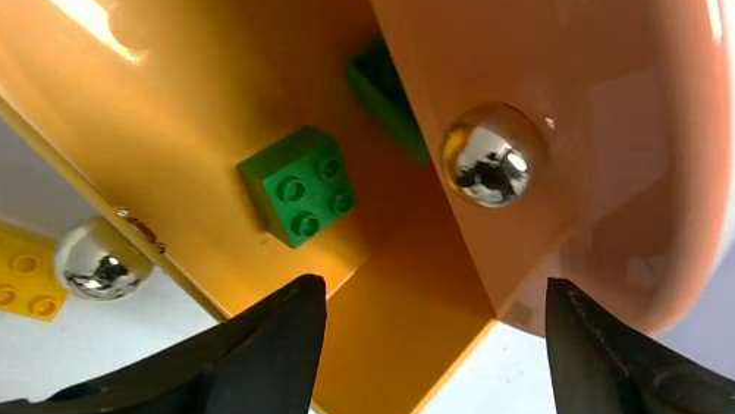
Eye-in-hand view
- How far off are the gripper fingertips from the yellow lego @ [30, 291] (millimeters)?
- 204 mm.
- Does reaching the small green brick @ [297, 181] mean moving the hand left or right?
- Left.
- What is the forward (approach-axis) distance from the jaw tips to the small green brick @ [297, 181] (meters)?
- 0.057 m.
